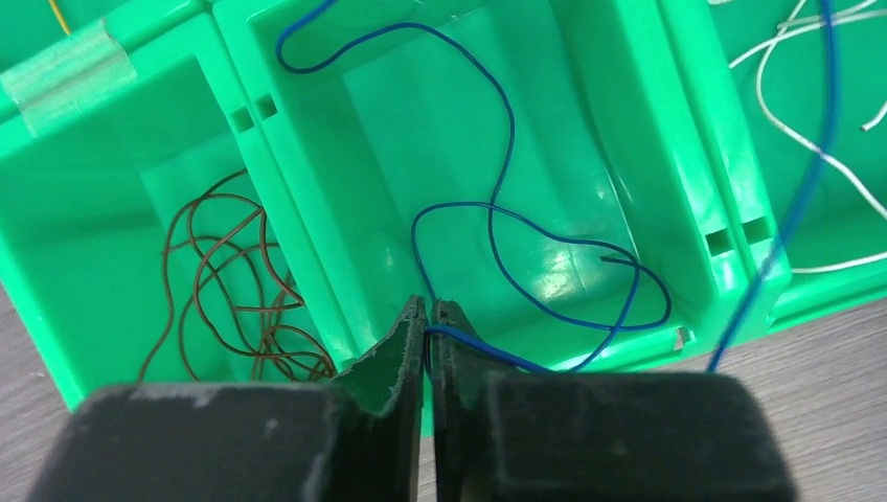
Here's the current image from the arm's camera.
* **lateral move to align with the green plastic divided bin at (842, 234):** Right 162 mm.
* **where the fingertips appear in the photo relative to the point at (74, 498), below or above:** Above.
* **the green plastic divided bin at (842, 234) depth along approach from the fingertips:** 37 mm.
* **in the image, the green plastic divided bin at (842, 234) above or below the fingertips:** Above.
